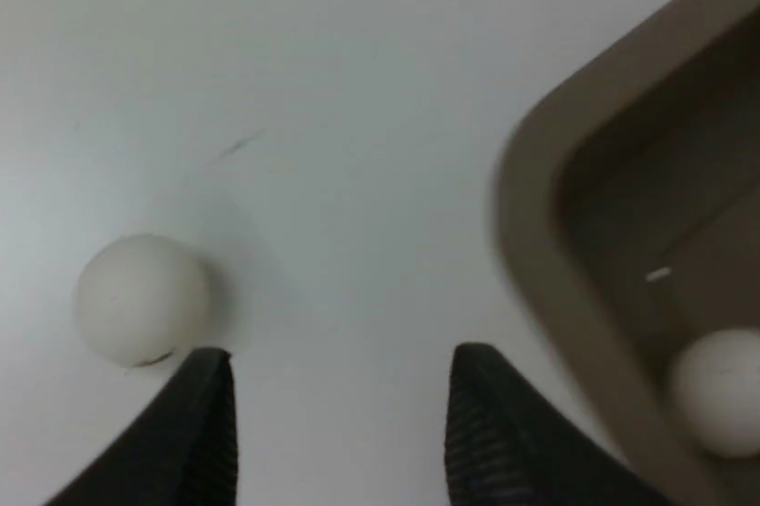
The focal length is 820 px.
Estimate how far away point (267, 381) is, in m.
0.277
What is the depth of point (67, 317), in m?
0.274
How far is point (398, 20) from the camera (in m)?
0.290
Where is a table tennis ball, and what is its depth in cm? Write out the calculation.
Position in the image: (736, 380)
Edges: (729, 330), (745, 455)
Span in pixels = √((745 − 729)² + (455 − 330)²) = 126 px
Actual span ≈ 3.7 cm
Depth = focal length × actual span / span in pixels = 820 × 3.7 / 126 = 24.1 cm
